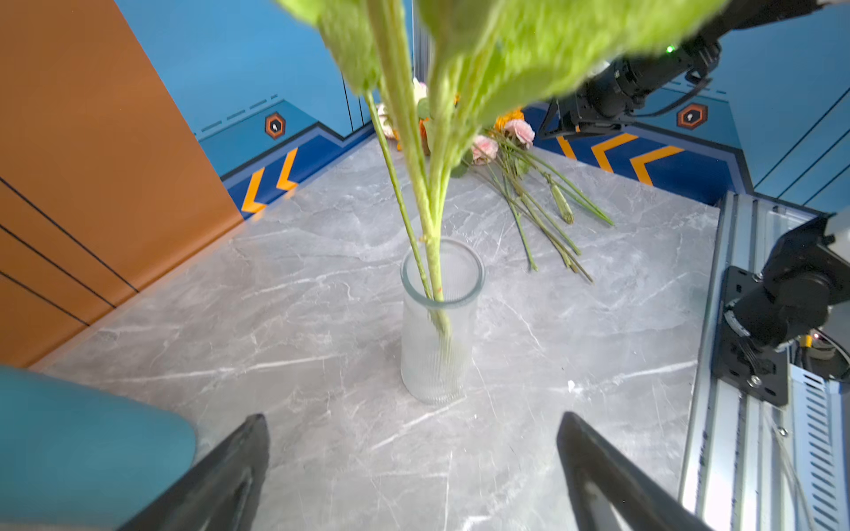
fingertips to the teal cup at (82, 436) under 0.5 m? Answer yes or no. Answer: yes
